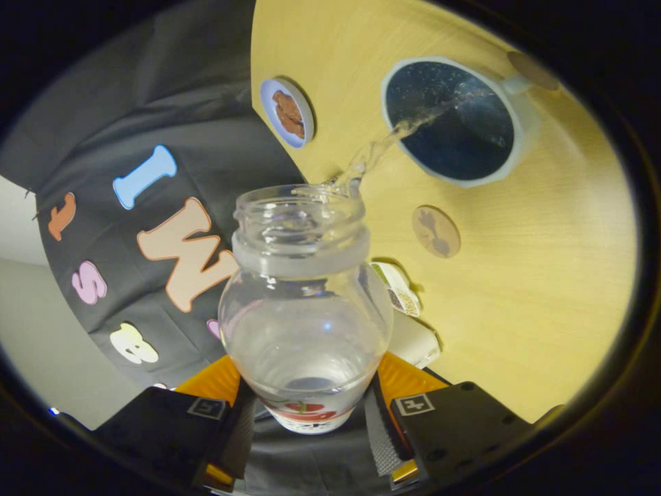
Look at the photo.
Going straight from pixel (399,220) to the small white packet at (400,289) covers 6.5 inches.
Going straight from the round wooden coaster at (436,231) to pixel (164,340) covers 38.3 inches.
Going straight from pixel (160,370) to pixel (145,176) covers 36.9 inches.
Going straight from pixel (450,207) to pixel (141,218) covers 35.5 inches.
